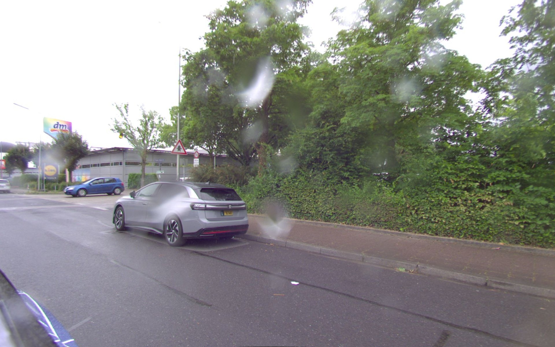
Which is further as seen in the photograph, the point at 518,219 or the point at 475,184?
the point at 475,184

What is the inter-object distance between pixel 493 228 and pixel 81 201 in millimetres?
22627

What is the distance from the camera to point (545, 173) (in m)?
6.21

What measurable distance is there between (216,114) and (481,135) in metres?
10.5

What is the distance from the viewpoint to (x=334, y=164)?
31.0 feet

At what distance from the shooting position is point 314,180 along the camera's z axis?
9489 mm

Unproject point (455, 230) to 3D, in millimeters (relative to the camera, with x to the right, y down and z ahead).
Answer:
(4299, 1318, 6777)

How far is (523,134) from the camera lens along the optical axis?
263 inches

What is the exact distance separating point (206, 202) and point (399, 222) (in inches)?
196

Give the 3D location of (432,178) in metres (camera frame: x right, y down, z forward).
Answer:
(4.00, 0.15, 7.25)

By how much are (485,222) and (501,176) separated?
1128mm

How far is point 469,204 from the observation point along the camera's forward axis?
22.0ft

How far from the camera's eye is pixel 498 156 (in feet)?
23.9

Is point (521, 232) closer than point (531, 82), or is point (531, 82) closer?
point (521, 232)

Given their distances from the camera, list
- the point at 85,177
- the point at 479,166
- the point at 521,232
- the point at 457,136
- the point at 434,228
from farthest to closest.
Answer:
the point at 85,177
the point at 457,136
the point at 434,228
the point at 479,166
the point at 521,232

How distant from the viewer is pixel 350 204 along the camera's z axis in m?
8.58

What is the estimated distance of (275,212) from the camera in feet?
34.1

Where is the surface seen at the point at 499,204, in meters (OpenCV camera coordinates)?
(4.99, 0.69, 6.35)

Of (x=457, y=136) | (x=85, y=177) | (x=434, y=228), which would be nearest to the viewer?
(x=434, y=228)

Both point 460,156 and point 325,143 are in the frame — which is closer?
point 460,156

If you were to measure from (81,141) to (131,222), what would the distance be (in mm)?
30502

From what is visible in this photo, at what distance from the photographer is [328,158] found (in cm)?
940

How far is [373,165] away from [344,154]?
104cm
